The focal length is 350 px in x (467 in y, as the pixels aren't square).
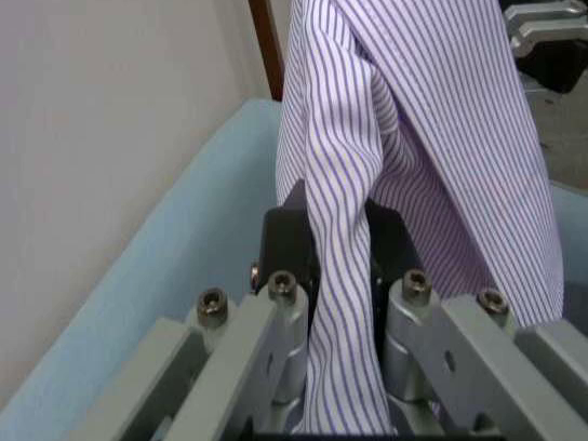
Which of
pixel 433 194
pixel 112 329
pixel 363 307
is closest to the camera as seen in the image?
pixel 363 307

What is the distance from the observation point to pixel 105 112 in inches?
20.00

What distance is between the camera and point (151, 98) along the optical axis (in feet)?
1.920

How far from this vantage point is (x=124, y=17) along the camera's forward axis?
0.533 meters

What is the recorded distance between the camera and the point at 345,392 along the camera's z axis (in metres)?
0.105

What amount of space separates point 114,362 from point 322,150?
418 millimetres

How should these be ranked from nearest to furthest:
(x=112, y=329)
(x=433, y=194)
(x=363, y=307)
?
(x=363, y=307)
(x=433, y=194)
(x=112, y=329)

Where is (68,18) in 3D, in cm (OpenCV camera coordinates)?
(-30.0, -20.1, 45.4)

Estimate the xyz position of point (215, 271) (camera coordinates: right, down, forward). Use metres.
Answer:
(-0.126, 0.062, 0.565)

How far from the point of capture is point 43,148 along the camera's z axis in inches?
16.99

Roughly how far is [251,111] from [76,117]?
35.3cm

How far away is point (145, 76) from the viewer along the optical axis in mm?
573

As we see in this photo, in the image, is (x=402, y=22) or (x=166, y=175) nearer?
(x=402, y=22)

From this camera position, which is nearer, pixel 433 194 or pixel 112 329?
pixel 433 194

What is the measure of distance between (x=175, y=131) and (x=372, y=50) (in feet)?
1.873

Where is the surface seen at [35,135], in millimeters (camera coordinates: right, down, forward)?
(-318, -78, 422)

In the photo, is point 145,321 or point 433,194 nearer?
point 433,194

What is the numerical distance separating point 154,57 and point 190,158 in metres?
0.149

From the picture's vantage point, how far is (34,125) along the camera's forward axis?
420 mm

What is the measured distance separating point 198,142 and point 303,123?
588 millimetres

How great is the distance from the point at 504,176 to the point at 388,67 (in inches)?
2.59

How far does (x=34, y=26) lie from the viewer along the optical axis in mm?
416

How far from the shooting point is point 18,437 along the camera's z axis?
37.8cm
